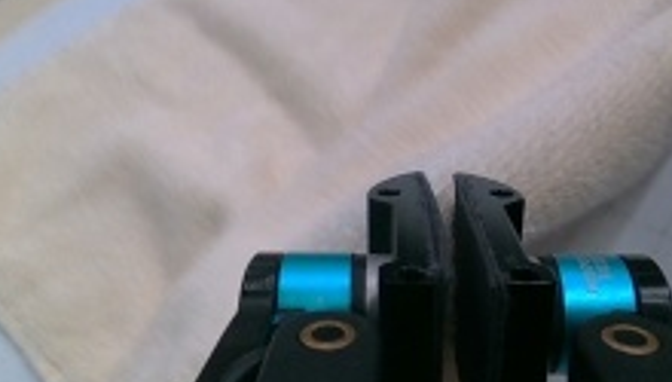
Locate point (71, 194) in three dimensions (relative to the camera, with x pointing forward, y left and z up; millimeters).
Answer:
(327, 126, -2)

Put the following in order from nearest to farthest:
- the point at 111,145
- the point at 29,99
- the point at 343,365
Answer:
1. the point at 343,365
2. the point at 111,145
3. the point at 29,99

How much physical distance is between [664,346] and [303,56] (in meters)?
0.31

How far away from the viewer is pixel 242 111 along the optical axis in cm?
34.1

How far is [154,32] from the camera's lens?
0.40m

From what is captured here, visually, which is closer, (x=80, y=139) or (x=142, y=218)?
(x=142, y=218)

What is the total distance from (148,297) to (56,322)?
39 millimetres

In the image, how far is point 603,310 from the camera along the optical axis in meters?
0.08

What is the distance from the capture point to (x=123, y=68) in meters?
0.38

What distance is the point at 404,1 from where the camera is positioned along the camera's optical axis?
1.228ft

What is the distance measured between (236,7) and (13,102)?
13.5 centimetres

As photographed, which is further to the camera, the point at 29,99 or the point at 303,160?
the point at 29,99

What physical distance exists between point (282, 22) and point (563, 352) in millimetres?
328

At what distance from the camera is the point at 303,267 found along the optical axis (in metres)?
0.09

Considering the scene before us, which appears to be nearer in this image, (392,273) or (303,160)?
(392,273)

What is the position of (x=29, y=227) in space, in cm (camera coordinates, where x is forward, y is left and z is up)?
(31.8, 14.3, -1.7)

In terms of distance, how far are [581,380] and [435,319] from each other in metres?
0.02

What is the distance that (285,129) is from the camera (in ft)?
1.08

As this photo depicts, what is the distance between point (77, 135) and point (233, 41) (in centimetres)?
9.8

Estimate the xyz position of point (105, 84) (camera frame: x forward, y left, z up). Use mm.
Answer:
(374, 126, 59)

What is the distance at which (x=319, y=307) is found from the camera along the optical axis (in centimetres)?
8.5

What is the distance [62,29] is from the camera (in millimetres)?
415

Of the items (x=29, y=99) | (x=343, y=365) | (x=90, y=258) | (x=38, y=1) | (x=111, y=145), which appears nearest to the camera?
(x=343, y=365)
